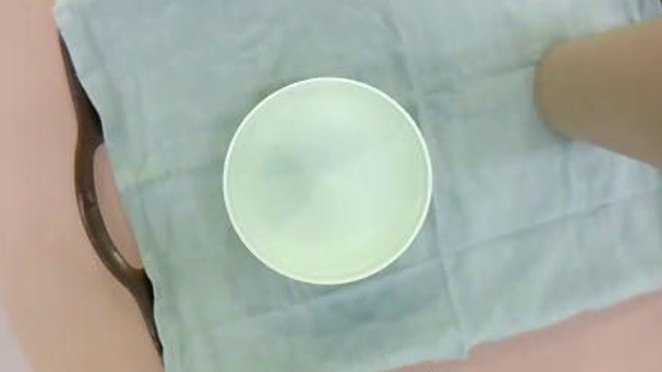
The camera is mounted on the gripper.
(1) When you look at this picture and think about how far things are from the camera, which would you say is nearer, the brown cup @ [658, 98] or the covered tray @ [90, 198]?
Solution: That's the brown cup.
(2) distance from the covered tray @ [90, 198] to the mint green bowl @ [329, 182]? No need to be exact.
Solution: Roughly 15 cm.
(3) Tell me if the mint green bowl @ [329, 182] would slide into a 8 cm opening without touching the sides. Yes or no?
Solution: no
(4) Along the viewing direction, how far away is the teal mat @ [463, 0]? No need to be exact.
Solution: It's roughly 32 cm from the lens.
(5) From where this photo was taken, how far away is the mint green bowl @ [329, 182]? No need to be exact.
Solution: 34 cm or so.
